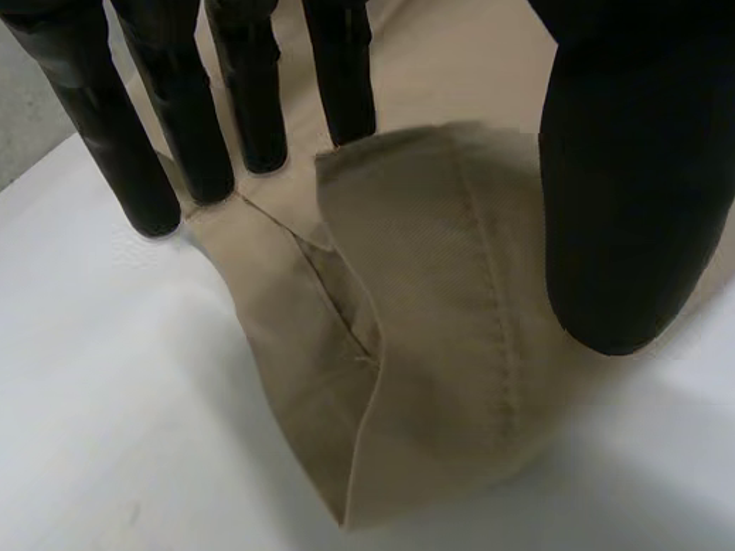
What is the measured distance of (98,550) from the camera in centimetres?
16.0

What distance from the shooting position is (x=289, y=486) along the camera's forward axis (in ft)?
0.481

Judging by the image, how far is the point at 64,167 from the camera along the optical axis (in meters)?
0.526

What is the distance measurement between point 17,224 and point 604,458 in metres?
0.497

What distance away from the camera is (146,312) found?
0.811 ft

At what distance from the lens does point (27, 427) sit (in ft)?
0.738

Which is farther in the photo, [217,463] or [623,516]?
[217,463]

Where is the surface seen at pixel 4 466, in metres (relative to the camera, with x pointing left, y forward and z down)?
(0.146, 0.212, 0.077)

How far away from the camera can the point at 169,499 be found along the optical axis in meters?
0.162

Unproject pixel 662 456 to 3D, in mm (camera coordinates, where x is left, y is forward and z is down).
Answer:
(-59, 113, 37)

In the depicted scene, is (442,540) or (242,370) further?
(242,370)

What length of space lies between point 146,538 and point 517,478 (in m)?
0.107

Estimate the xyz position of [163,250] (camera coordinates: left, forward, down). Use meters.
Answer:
(0.106, 0.285, -0.013)

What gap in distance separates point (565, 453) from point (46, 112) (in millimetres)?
665

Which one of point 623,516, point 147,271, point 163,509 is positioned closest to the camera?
point 623,516

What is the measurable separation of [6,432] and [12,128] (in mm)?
485

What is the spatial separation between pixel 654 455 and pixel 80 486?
17.6cm

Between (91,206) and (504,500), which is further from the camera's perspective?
(91,206)

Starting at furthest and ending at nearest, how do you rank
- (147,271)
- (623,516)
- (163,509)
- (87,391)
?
(147,271) > (87,391) > (163,509) > (623,516)

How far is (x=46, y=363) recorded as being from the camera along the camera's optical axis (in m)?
0.256

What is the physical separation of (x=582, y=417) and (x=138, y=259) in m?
0.242

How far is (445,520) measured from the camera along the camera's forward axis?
123 mm

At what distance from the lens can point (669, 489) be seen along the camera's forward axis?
0.354 ft
